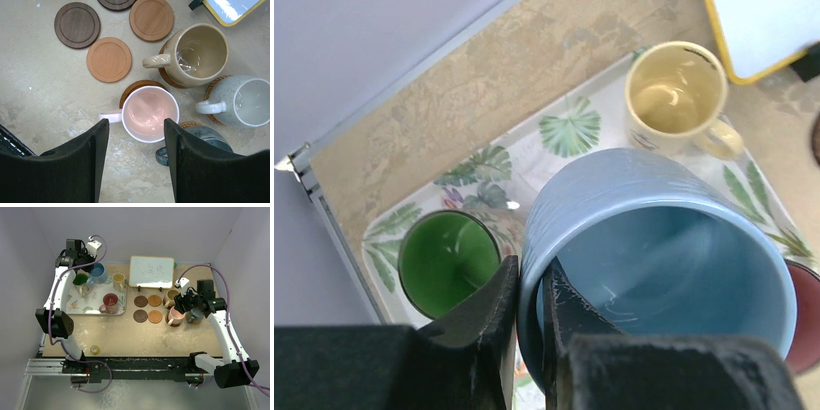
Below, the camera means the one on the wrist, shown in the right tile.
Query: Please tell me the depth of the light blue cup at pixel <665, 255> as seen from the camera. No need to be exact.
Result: 194 mm
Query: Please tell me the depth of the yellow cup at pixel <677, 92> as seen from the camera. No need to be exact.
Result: 351 mm
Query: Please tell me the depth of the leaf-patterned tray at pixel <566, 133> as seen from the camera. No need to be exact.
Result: 400 mm
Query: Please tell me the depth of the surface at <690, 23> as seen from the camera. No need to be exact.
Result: 376 mm
